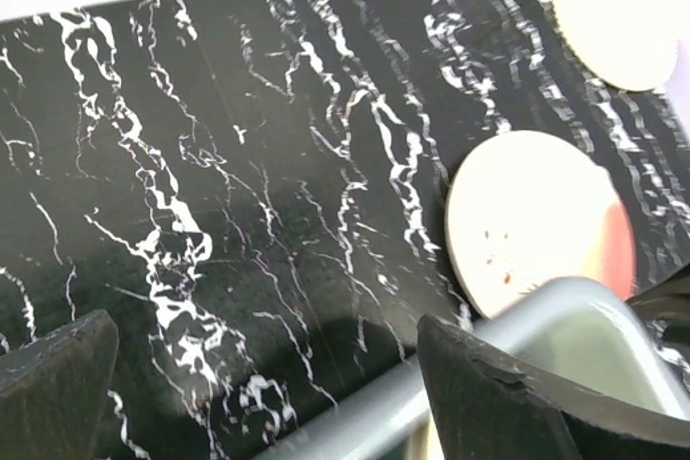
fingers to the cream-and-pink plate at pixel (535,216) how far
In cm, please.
41.4cm.
